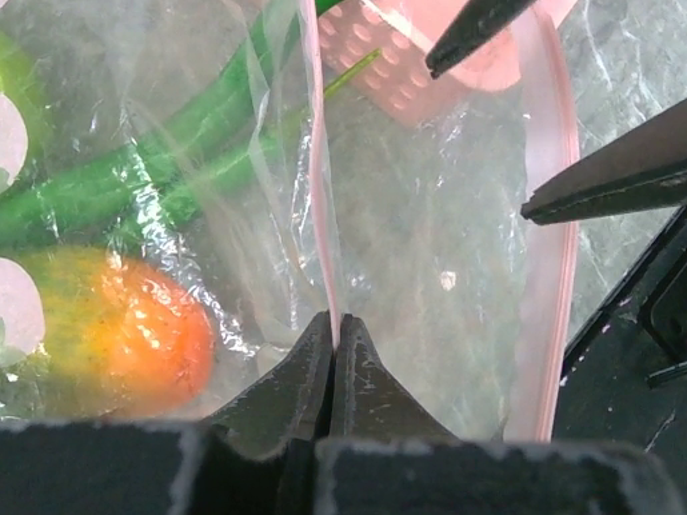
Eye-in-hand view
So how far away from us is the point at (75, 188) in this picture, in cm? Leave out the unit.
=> 24.1
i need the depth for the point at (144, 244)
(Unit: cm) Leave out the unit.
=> 24.5
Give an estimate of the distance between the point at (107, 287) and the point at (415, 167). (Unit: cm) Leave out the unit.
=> 15.5
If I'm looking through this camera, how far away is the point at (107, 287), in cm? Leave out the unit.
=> 23.1
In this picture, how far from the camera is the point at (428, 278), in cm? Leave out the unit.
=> 29.0
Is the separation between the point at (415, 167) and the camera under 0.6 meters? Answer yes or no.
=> yes
